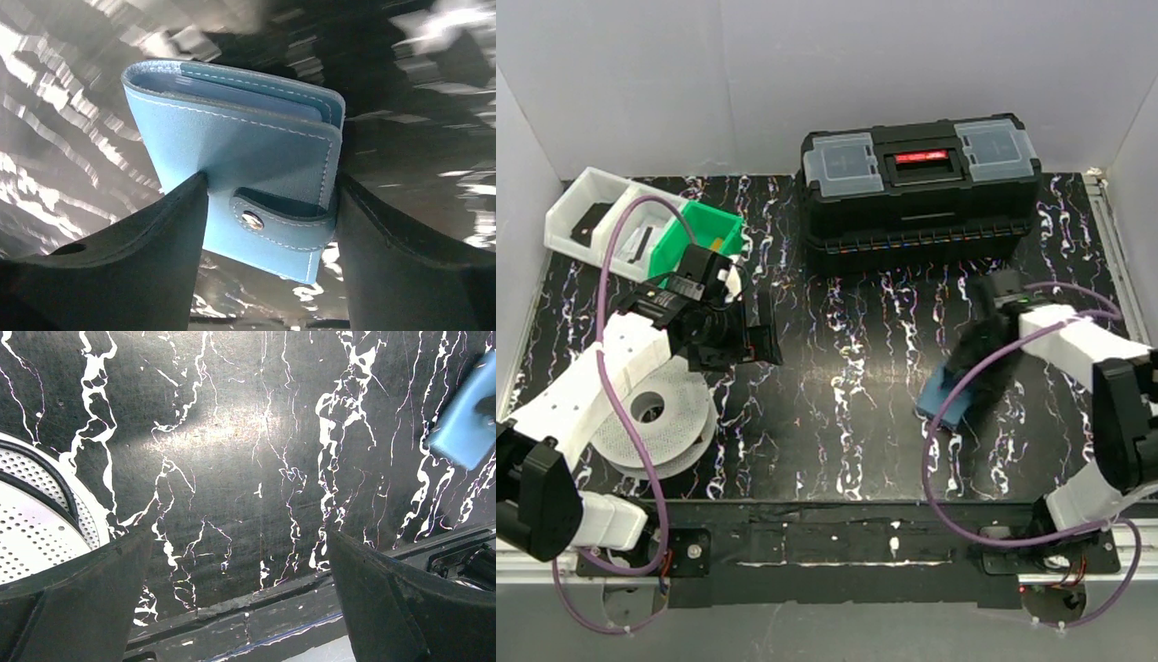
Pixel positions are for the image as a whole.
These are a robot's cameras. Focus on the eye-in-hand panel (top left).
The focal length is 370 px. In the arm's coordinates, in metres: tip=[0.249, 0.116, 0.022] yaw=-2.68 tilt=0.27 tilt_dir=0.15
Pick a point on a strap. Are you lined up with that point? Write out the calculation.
Strap: pixel (277, 217)
Spot straight below the gripper: (269, 178)
Gap right in the image ≈ 0.008 m
Gap up in the image ≈ 0.000 m
Image right, in the arm's axes = (cos(yaw), sin(yaw)) = (cos(-2.68), sin(-2.68)) = (-0.895, -0.445)
Image up, in the arm's axes = (-sin(yaw), cos(yaw)) = (0.445, -0.895)
Move = gap right × image right + gap up × image up = 0.008 × (-0.895, -0.445) + 0.000 × (0.445, -0.895) = (-0.007, -0.004) m
Target = tip + move = (0.249, 0.116) + (-0.007, -0.004) = (0.242, 0.112) m
Length of the move = √((-0.007)² + (-0.004)²) = 0.008 m
Lined up (within 0.02 m)? 0.008 < 0.02, so yes
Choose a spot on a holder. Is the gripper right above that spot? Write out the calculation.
Holder: pixel (227, 128)
Spot straight below the gripper: (269, 178)
Gap right in the image ≈ -0.011 m
Gap up in the image ≈ 0.036 m
Image right, in the arm's axes = (cos(yaw), sin(yaw)) = (cos(-2.68), sin(-2.68)) = (-0.895, -0.445)
Image up, in the arm's axes = (-sin(yaw), cos(yaw)) = (0.445, -0.895)
Move = gap right × image right + gap up × image up = -0.011 × (-0.895, -0.445) + 0.036 × (0.445, -0.895) = (0.026, -0.027) m
Target = tip + move = (0.249, 0.116) + (0.026, -0.027) = (0.275, 0.089) m
Length of the move = √(0.026² + (-0.027)²) = 0.037 m
Lined up (within 0.02 m)? 0.037 ≥ 0.02, so no
